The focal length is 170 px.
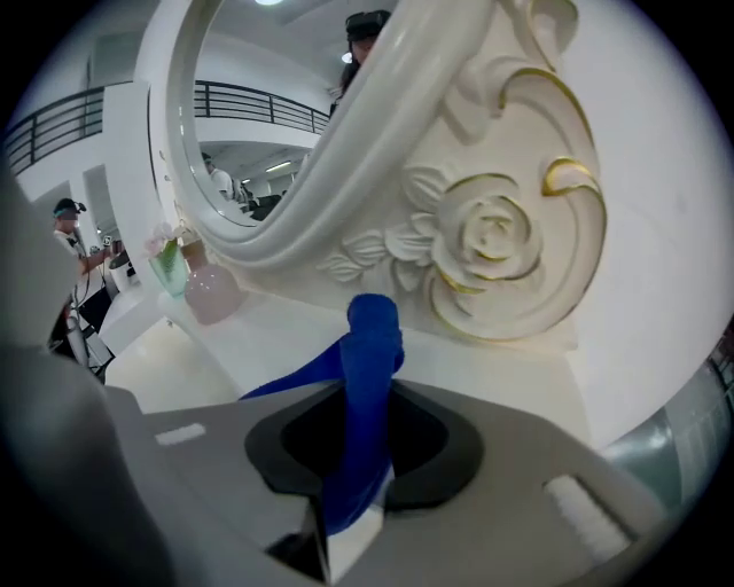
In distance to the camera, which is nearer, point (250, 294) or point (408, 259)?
point (408, 259)

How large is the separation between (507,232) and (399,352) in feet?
0.30

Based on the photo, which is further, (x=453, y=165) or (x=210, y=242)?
(x=210, y=242)

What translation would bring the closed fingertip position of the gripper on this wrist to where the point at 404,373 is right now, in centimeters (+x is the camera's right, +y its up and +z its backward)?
(3.6, -1.1, -2.1)

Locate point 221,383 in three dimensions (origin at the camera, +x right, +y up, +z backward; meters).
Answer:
(-0.134, -0.084, -0.121)

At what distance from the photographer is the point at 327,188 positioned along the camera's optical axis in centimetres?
10.8

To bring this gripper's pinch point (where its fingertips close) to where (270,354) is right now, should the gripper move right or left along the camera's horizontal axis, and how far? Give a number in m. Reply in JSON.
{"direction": "left", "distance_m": 0.086}

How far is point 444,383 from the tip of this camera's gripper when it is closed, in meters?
0.07

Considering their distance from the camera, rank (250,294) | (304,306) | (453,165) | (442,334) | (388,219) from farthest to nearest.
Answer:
1. (250,294)
2. (304,306)
3. (442,334)
4. (388,219)
5. (453,165)

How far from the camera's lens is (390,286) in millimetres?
138

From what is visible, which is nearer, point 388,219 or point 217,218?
point 388,219

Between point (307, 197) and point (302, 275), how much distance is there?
8.2 cm

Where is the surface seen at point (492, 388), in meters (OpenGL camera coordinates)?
(0.096, -0.073, -0.106)

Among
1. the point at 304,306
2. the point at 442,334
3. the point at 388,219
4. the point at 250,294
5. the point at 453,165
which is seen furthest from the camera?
the point at 250,294

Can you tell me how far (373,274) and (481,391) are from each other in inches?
4.88

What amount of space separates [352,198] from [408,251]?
0.167 ft

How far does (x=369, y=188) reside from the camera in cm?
9.8

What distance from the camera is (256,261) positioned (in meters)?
0.18

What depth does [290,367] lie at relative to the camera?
0.448 ft

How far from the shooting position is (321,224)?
0.12 m

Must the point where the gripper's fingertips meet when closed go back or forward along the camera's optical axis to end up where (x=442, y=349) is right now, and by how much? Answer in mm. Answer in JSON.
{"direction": "forward", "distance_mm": 32}

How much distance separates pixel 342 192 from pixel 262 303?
7.32 inches

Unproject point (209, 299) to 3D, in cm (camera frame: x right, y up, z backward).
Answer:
(-19.9, -0.9, -17.4)

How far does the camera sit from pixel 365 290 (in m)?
0.15

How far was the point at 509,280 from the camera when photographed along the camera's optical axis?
85 millimetres

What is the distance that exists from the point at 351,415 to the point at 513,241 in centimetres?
12.6

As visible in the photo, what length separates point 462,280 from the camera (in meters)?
0.10
